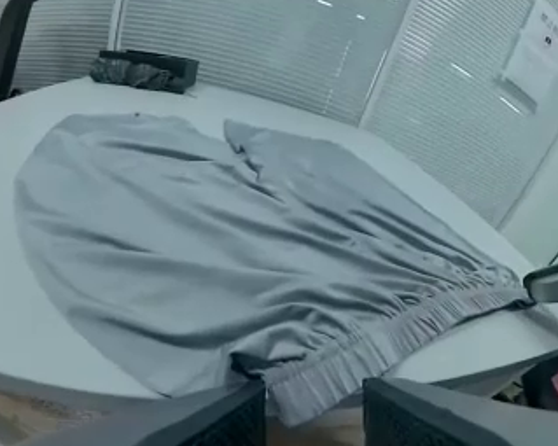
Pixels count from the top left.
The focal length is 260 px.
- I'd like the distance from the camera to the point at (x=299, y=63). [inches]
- I'd estimate 37.0in.
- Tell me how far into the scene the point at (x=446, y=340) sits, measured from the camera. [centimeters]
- 16.7cm.
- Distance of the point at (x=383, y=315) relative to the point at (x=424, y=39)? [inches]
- Somewhere around 45.5in.
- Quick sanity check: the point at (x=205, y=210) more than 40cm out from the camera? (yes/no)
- no
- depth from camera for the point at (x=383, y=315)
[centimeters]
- The depth is 16.6cm.
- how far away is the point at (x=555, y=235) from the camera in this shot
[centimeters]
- 130.1cm.
